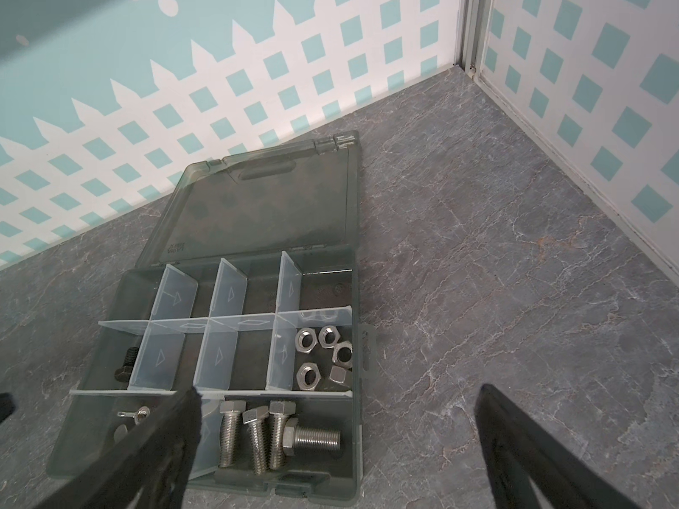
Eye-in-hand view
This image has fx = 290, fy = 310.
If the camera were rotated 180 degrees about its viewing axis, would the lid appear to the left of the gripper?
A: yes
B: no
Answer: B
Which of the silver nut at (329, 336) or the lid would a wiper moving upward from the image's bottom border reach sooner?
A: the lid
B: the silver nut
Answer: B
